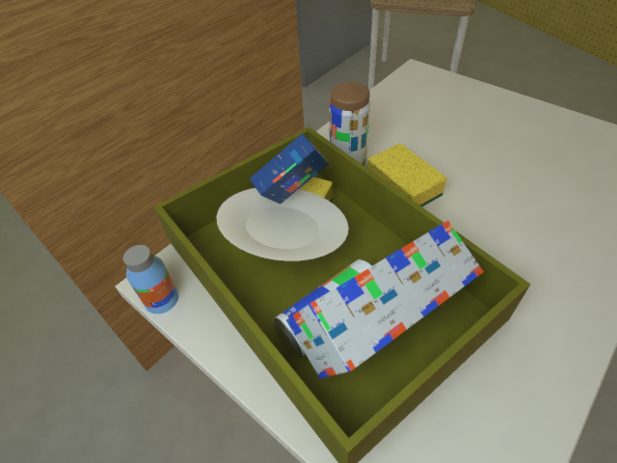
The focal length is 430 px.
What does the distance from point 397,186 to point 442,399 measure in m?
0.30

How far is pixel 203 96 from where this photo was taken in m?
0.97

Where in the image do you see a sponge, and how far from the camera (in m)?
[408, 174], 0.635 m

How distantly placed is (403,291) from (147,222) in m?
0.77

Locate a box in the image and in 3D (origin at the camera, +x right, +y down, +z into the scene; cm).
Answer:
(289,170), at (-2.3, -7.4, 51.6)

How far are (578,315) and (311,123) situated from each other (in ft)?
5.62

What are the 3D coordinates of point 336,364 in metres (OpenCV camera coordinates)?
(0.025, 0.119, 0.384)

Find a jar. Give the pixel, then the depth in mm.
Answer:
(350,119), 604 mm

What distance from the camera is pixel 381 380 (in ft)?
1.54

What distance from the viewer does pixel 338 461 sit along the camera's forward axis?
41.5 cm

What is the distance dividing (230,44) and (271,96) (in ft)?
0.69

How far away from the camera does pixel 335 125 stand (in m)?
0.62

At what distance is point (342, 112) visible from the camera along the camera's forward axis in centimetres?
60.2

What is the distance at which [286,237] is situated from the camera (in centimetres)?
53.1

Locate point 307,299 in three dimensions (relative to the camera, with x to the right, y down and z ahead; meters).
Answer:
(-0.002, 0.077, 0.484)

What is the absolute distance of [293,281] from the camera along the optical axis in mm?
561

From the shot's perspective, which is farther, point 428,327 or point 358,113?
point 358,113

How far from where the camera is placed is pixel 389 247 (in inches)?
23.21

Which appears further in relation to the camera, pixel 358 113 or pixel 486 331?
pixel 358 113
